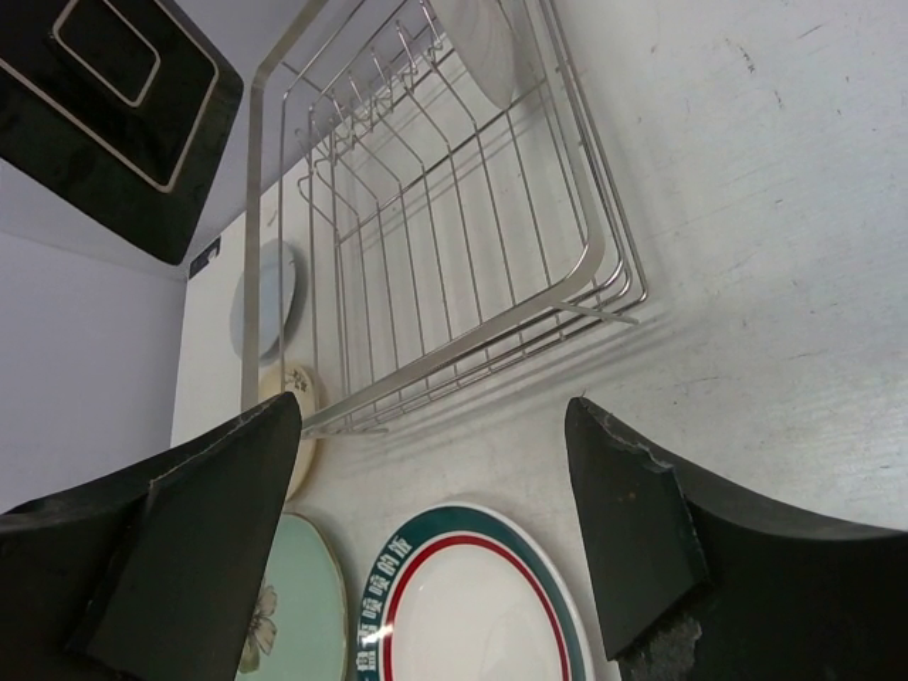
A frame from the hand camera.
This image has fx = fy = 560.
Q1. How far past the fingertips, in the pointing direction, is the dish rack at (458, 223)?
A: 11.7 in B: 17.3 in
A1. A

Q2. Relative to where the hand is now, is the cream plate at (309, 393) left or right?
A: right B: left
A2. B

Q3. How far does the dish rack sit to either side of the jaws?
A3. 0.3 in right

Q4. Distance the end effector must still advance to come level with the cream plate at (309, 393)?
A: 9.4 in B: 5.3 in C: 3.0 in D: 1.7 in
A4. A

